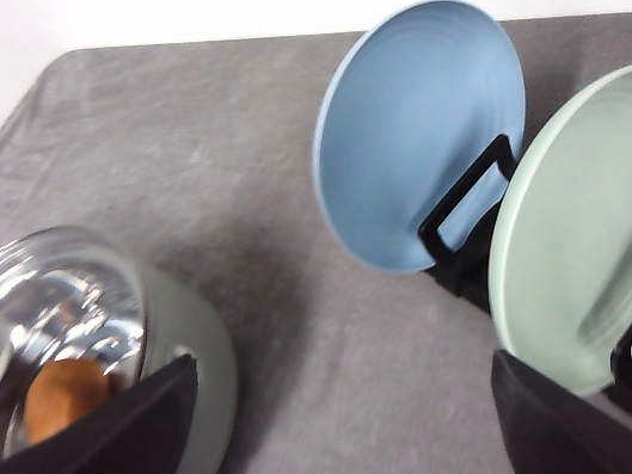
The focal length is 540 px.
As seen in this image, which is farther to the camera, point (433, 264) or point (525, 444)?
point (433, 264)

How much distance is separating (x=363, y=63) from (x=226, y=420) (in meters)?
0.286

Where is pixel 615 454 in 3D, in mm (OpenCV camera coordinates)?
(45, 32, 78)

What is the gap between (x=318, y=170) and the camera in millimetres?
356

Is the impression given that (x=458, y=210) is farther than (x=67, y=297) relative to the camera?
No

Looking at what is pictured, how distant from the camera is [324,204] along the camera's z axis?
1.209ft

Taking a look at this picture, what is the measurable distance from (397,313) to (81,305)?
0.909ft

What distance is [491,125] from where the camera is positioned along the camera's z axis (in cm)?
44.2

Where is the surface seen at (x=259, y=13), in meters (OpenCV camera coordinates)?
(-0.074, -0.295, 0.723)

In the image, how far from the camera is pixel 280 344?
19.33 inches

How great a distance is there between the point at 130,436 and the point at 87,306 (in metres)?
0.433

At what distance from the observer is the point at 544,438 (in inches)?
3.82

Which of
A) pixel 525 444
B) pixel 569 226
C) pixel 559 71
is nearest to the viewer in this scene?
pixel 525 444

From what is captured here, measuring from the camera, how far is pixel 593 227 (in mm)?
335

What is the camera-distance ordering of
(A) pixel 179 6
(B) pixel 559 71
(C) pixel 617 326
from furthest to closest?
(A) pixel 179 6
(B) pixel 559 71
(C) pixel 617 326

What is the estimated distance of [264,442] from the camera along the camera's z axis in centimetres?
45.0

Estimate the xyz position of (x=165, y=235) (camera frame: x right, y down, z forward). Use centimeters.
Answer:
(-17.0, -0.1, 62.3)

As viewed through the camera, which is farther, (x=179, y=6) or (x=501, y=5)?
(x=179, y=6)

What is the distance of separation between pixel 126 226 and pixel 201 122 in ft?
0.533

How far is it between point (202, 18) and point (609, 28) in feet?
1.722

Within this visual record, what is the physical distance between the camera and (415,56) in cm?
38.8

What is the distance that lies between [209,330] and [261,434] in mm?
98

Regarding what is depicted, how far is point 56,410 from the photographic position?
42.1cm
